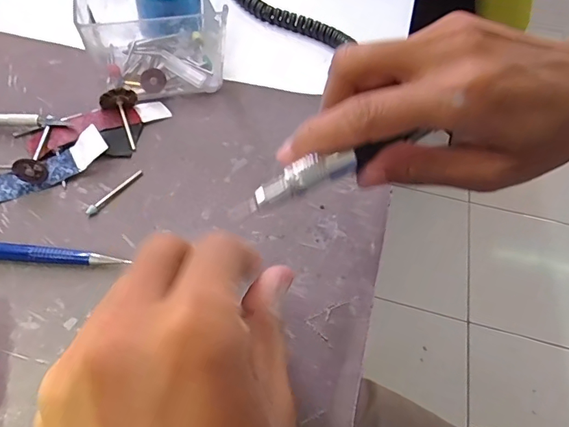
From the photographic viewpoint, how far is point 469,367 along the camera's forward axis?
3.465ft

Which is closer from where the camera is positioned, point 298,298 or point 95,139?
point 298,298

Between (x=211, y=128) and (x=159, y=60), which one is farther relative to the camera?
(x=159, y=60)

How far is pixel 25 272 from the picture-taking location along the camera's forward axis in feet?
0.743

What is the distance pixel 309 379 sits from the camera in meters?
0.205

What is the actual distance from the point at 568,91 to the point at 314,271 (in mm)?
141

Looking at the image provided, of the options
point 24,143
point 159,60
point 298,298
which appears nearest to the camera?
point 298,298

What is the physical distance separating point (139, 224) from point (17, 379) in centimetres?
9.3

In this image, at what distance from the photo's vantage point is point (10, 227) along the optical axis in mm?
244

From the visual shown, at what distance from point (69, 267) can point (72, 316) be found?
2.8 centimetres

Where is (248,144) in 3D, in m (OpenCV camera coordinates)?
(-0.024, -0.046, 0.300)

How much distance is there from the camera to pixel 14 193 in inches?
10.19

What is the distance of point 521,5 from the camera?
53.14 inches

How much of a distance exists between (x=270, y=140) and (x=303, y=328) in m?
0.135

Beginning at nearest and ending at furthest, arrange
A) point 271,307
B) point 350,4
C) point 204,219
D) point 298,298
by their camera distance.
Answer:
1. point 271,307
2. point 298,298
3. point 204,219
4. point 350,4

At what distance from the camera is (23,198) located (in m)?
0.257

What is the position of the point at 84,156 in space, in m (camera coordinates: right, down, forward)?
(-0.120, -0.034, 0.269)

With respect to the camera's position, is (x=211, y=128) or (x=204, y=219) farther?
(x=211, y=128)

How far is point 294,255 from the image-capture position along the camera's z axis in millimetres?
246

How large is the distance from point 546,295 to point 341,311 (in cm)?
144.6

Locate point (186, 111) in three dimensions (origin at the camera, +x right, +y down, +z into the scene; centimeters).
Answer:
(-6.9, -7.2, 31.8)

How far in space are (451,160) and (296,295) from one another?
9.8 centimetres

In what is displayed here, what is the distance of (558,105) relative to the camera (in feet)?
0.637
